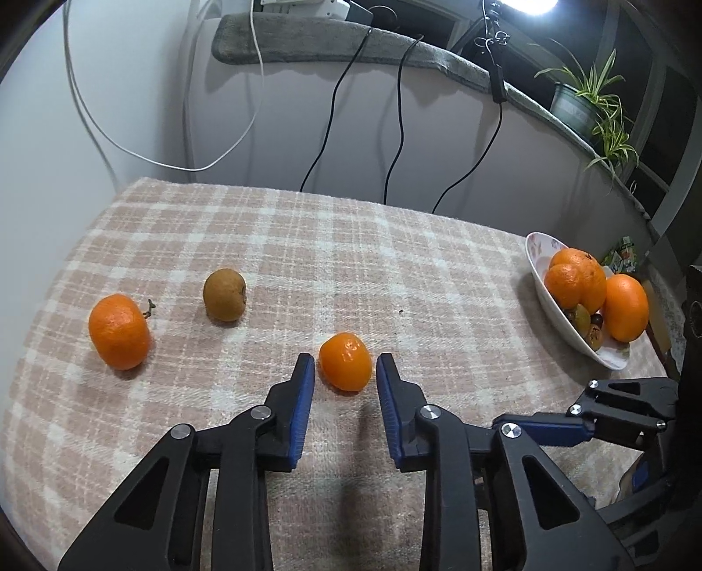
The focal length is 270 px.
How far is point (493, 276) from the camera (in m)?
0.220
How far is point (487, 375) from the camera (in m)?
0.149
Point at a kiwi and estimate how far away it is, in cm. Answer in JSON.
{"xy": [225, 288], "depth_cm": 12.6}
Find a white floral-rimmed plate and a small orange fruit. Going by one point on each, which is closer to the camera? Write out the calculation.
White floral-rimmed plate: at (539, 246), depth ≈ 23.7 cm
Small orange fruit: at (345, 357), depth ≈ 12.1 cm
Comparison: 12.1 < 23.7
Answer: small orange fruit
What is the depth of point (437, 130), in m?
0.352
